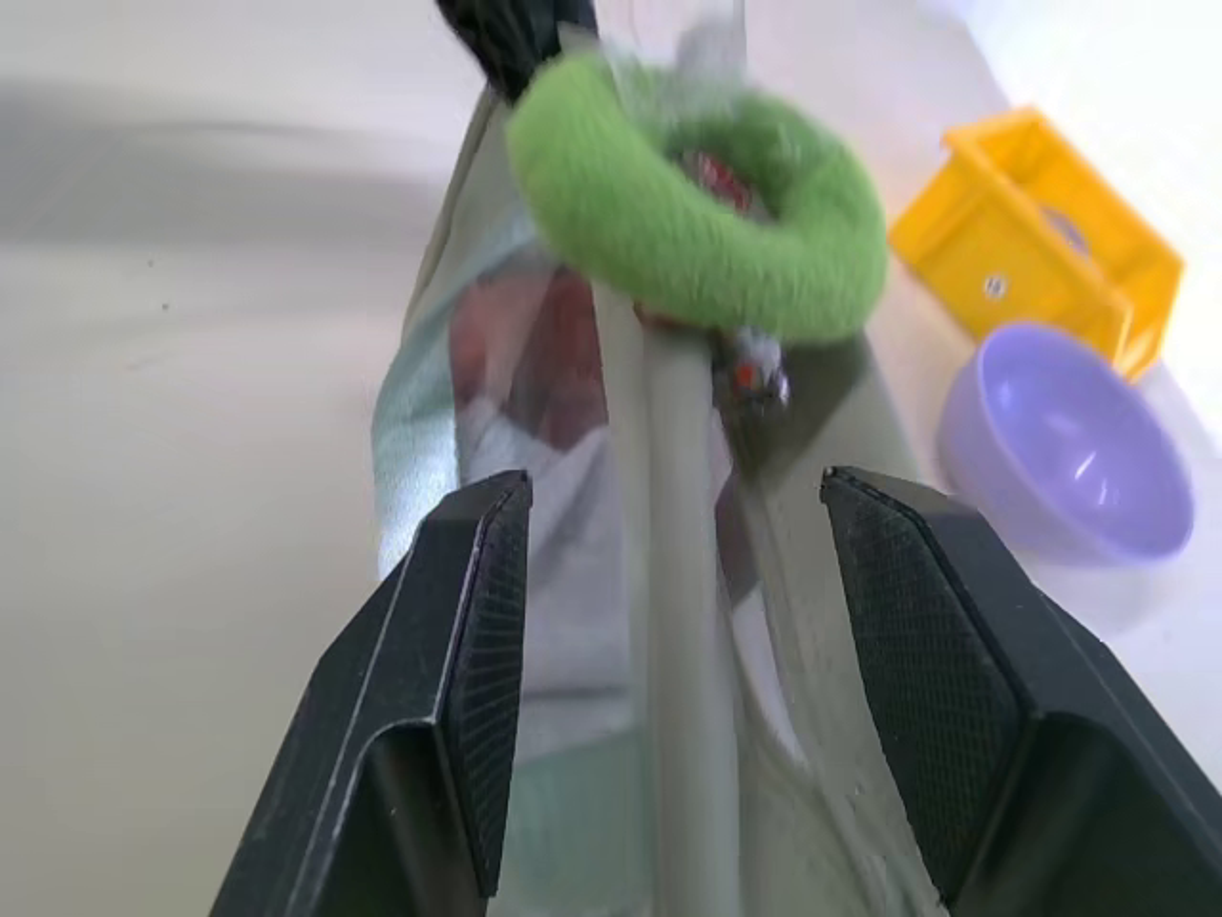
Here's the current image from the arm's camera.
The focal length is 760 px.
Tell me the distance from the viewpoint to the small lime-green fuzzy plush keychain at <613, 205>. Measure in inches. It's roughly 4.1 in from the lens.
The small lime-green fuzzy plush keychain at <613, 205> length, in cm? Around 6.2 cm, longest side.
